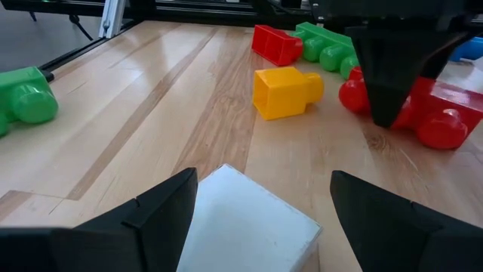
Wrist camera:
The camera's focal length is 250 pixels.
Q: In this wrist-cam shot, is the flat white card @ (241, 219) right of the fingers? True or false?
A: False
